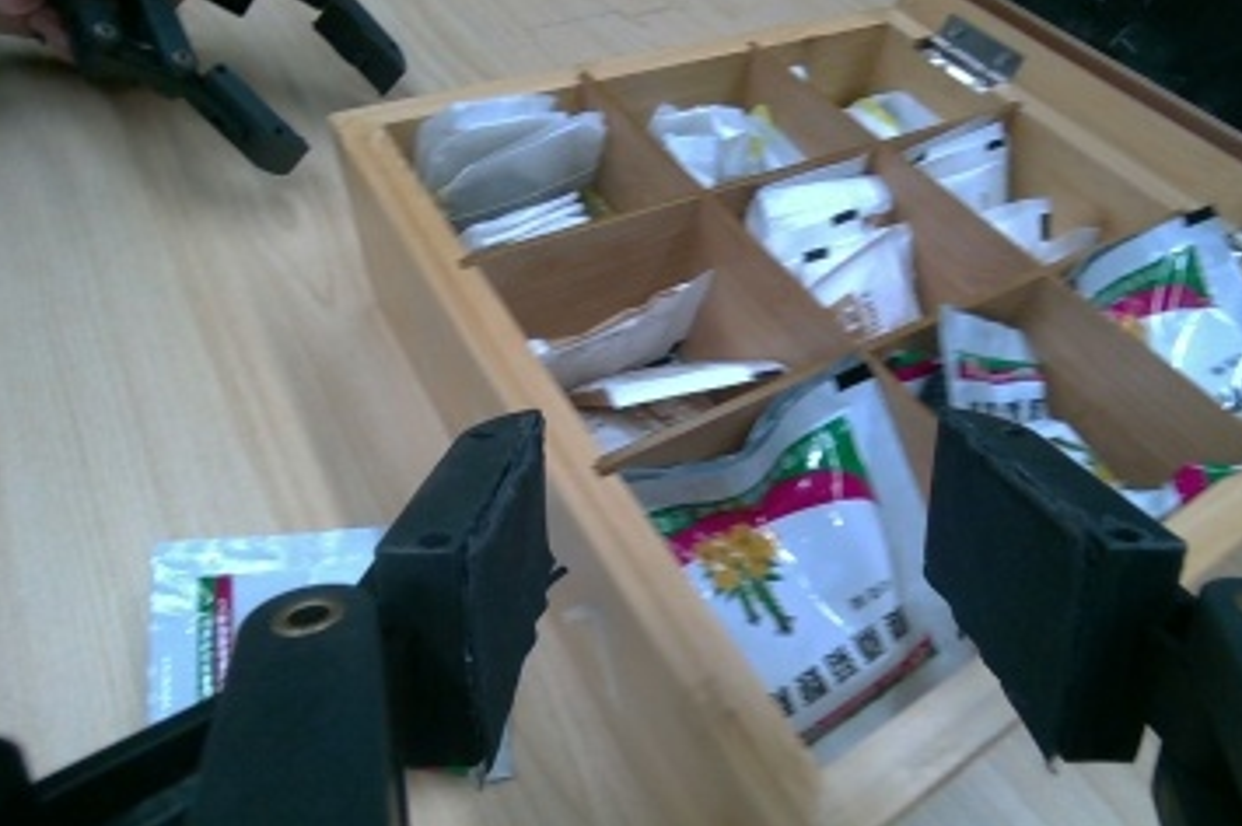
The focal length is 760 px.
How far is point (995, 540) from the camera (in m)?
0.09
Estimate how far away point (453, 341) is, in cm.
18.4
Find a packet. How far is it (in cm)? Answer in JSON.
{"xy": [792, 523], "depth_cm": 16.9}
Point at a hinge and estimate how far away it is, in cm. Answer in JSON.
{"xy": [960, 50], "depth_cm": 29.5}
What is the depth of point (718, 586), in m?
0.16
